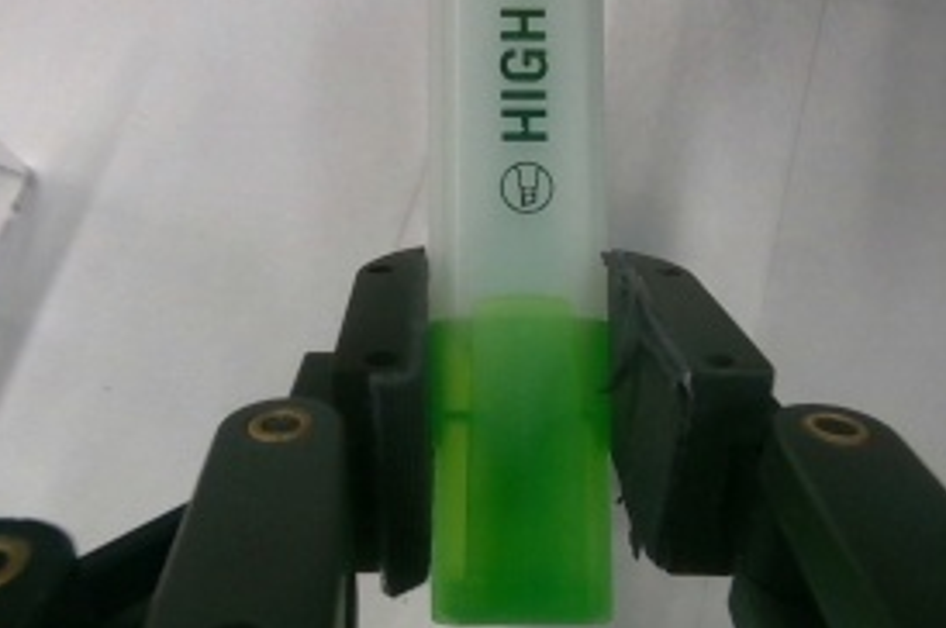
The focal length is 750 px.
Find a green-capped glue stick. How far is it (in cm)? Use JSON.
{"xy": [519, 332], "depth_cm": 9.2}
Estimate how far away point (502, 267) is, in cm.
9.2
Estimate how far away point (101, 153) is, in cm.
21.3
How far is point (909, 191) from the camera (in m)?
0.183
